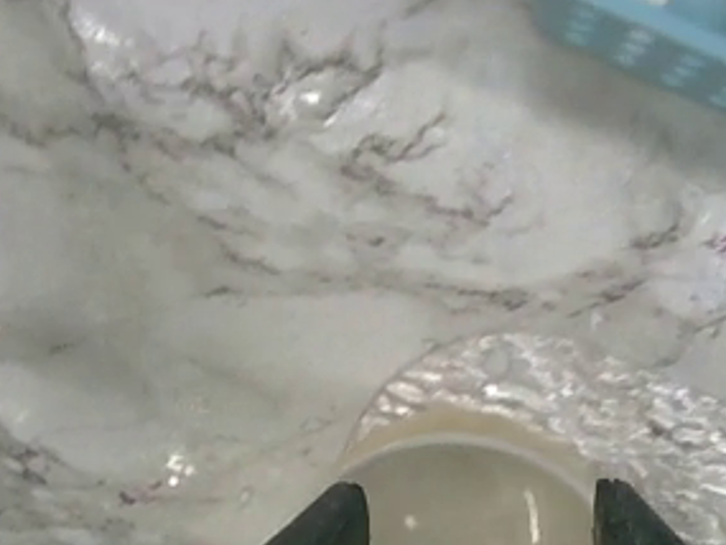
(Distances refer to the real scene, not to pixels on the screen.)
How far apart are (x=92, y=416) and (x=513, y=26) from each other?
176 millimetres

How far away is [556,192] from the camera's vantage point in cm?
30.5

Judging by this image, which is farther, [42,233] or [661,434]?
[42,233]

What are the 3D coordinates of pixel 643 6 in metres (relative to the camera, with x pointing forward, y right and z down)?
(0.226, 0.063, -0.060)

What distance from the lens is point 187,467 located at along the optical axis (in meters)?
0.318

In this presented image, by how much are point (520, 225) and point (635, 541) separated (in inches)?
7.99

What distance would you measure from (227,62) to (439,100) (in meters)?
0.065

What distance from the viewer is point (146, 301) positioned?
1.051 feet

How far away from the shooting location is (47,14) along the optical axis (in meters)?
0.325

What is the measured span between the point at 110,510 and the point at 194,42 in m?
0.146

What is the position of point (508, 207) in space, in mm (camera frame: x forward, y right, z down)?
(307, 45, -20)

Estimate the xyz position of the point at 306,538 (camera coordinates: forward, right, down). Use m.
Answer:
(0.120, -0.007, 0.032)

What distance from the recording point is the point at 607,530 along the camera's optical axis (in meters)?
0.118

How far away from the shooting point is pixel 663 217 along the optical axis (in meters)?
0.301

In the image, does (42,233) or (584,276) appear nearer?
(584,276)

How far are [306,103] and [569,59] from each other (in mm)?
81

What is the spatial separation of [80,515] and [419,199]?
145mm

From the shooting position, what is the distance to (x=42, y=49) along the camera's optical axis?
0.325m

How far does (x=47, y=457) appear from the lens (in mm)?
324

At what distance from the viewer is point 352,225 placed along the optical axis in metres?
0.313
